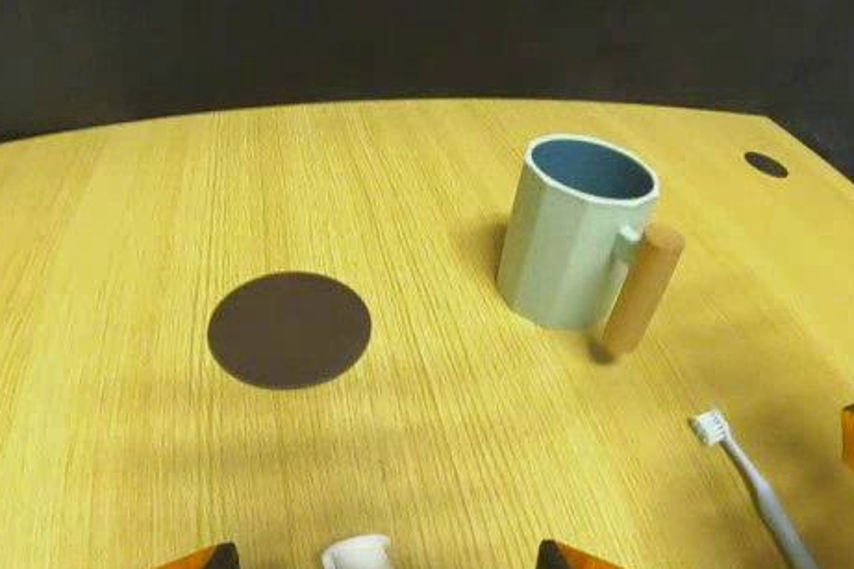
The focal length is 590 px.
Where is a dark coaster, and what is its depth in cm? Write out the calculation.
Position in the image: (293, 321)
Edges: (208, 330), (369, 330)
Size in pixels = 369 - 208 = 161 px
Physical size ≈ 8.5 cm
Depth = focal length * physical size / size in pixels = 590 * 8.5 / 161 = 31.1 cm
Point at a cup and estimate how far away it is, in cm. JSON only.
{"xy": [590, 256], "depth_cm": 27.0}
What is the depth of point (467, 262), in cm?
35.0
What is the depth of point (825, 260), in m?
0.377
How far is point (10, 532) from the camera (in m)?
0.207
